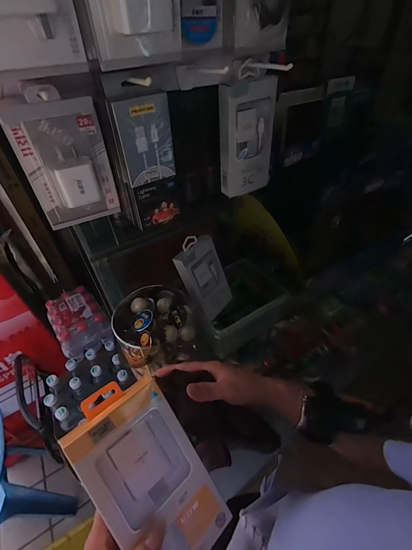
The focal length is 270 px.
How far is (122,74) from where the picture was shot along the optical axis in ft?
0.97

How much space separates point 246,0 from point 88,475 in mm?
542

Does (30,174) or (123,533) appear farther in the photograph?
(30,174)

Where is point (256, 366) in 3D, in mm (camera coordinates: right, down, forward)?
(131, 236, 687)

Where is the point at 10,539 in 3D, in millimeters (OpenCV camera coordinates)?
(-898, 1211, 1218)

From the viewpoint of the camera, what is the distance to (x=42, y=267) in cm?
176.1

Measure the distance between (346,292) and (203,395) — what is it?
1.09m

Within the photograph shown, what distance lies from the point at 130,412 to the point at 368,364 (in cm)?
134.4

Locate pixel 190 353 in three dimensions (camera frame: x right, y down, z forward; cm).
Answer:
(-3.2, 15.6, 52.6)

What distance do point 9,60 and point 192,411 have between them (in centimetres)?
41.9

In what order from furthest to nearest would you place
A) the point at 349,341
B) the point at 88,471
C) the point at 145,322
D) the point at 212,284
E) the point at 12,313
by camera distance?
the point at 349,341 → the point at 12,313 → the point at 212,284 → the point at 145,322 → the point at 88,471

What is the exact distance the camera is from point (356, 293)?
118.5 cm

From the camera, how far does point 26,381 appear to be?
1031 millimetres

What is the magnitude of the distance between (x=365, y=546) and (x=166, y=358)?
1.193ft

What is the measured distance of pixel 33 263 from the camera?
171.3cm

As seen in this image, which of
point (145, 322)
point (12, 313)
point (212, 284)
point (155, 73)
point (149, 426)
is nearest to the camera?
point (149, 426)

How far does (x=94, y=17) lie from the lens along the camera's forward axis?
0.23 meters

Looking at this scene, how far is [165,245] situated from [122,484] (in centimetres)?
60.9

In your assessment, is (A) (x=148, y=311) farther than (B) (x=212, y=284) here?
No

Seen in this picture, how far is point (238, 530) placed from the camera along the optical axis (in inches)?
14.38

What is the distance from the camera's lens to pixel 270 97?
424 millimetres

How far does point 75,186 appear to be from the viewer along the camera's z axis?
0.976ft

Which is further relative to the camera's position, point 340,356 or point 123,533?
point 340,356
